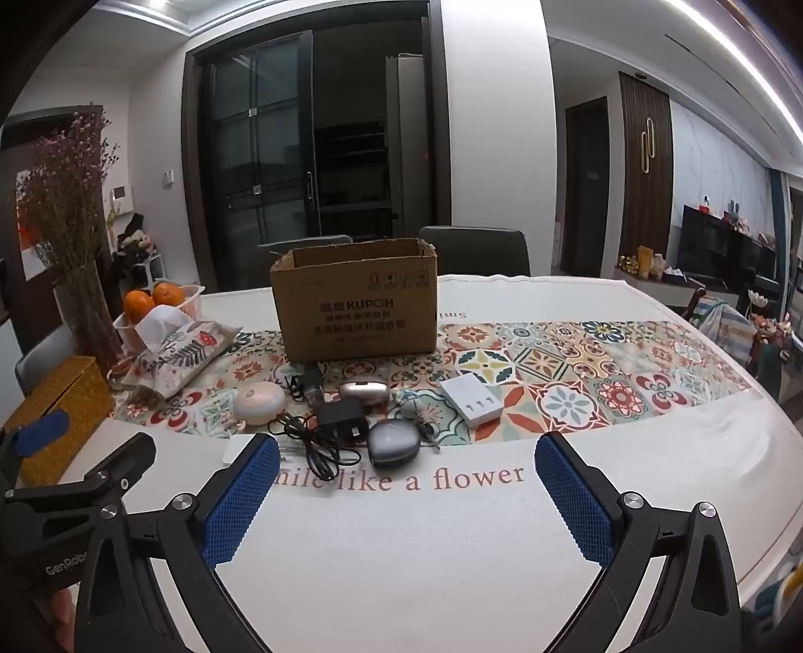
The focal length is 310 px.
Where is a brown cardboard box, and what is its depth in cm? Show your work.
Location: (358, 300)
Edges: (276, 306), (436, 293)
Span in pixels = √((436 - 276)² + (306 - 293)²) = 161 px
True span ≈ 22.6 cm
Depth = focal length · true span / span in pixels = 310 · 22.6 / 161 = 43.5 cm
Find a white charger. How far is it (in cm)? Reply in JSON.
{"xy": [466, 393], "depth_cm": 36.1}
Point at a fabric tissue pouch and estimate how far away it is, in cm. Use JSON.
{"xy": [163, 370], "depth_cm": 36.2}
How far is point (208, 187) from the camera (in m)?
1.454
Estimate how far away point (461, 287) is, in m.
0.738
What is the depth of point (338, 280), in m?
0.398
